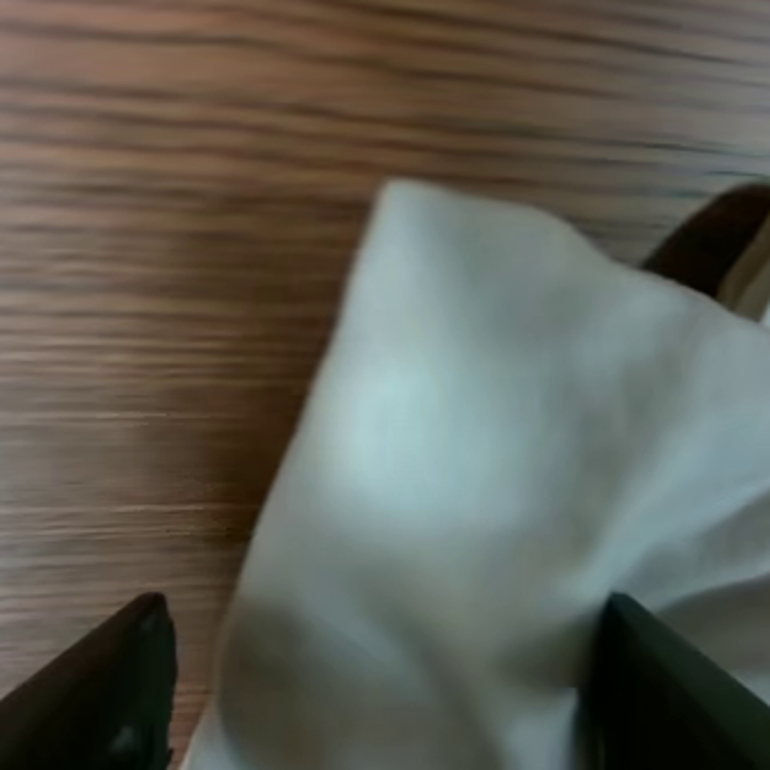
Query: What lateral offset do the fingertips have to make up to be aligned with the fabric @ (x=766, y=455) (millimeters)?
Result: 56 mm to the right.
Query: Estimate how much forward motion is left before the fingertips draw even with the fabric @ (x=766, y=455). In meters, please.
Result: 0.022 m.
